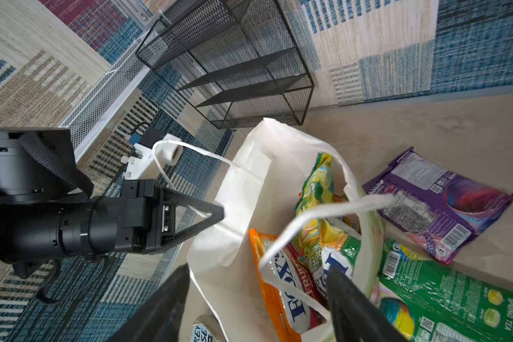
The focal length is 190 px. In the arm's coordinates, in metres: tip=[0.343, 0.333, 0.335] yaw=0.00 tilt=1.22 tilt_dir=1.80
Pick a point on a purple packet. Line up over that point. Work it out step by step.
Purple packet: at (440, 201)
Spot straight below the gripper: (360, 315)
Offset right in the image ≈ 0.160 m
Offset up in the image ≈ 0.129 m
Image right, in the arm's axes = (cos(yaw), sin(yaw)) = (cos(0.00), sin(0.00)) = (1.000, 0.000)
Image up, in the arm's axes = (-sin(yaw), cos(yaw)) = (0.000, 1.000)
Move = offset right × image right + offset up × image up = 0.160 × (1.000, 0.000) + 0.129 × (0.000, 1.000) = (0.160, 0.129) m
Target = tip + move = (0.343, 0.333) + (0.160, 0.129) = (0.503, 0.462) m
Distance to move = √(0.160² + 0.129²) = 0.206 m
Lined up before moving (within 0.02 m)? 0.206 ≥ 0.02, so no
